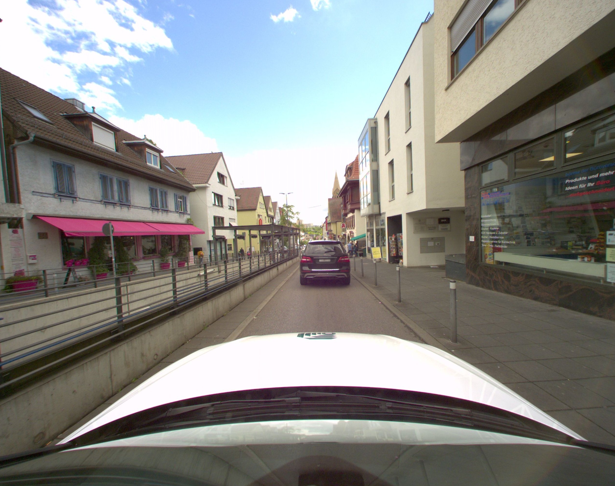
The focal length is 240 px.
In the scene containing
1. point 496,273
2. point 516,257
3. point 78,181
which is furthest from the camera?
point 78,181

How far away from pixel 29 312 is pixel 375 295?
737 centimetres

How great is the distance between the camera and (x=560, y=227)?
6.34m

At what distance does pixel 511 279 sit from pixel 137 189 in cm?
2030

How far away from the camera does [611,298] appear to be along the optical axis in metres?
3.65

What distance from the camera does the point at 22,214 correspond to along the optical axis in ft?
30.6

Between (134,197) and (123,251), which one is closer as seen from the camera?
(123,251)

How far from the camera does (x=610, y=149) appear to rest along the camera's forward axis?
357 centimetres

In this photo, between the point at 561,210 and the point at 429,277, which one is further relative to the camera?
the point at 429,277

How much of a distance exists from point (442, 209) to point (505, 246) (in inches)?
206

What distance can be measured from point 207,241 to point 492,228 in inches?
992

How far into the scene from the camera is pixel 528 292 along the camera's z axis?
5155mm

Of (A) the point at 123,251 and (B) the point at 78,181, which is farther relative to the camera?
(A) the point at 123,251

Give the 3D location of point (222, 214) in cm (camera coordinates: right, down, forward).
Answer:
(-1050, -343, 2943)

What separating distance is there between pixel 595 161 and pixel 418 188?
7.08 meters

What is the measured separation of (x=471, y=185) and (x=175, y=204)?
2116 centimetres

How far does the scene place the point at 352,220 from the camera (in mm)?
30825

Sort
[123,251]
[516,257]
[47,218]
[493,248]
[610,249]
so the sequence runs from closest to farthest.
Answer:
[610,249] → [516,257] → [493,248] → [47,218] → [123,251]

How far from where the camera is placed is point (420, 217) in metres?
12.4

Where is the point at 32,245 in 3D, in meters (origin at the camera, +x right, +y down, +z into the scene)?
(-11.83, 0.11, 10.46)

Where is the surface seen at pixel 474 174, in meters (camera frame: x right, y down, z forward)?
(4.90, -1.99, 6.78)

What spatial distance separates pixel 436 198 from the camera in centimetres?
1003

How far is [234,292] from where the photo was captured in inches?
234
